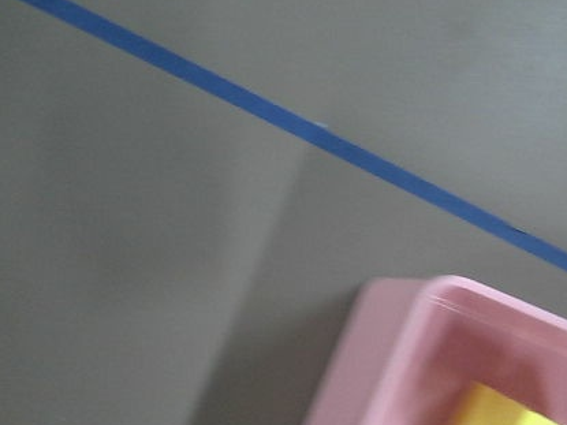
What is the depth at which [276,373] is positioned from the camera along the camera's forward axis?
0.327m

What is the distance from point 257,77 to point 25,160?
0.119m

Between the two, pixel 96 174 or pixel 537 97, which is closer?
pixel 96 174

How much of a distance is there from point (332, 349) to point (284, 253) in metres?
0.057

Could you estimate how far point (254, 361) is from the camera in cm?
32.6

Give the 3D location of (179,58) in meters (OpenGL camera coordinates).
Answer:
(-0.051, 0.075, -0.321)

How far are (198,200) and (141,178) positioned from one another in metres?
0.029

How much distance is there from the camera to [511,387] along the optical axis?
350 mm

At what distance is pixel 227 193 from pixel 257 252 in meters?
0.034

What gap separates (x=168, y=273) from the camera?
12.57 inches

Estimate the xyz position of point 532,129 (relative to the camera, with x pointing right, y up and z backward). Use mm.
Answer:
(139, 47, -354)

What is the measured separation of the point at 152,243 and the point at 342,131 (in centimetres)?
11.3

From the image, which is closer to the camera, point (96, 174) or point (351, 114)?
point (96, 174)

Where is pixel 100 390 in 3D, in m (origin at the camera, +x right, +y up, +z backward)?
(-0.091, -0.088, -0.314)

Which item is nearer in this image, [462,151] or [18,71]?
[18,71]

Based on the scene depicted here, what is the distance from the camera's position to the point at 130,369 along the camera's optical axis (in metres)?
0.316

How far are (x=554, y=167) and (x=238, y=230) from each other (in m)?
0.183

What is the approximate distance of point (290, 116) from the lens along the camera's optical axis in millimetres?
330

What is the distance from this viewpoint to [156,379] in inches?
12.52

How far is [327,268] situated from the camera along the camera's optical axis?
332 mm

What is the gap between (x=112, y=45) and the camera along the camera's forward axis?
316 millimetres
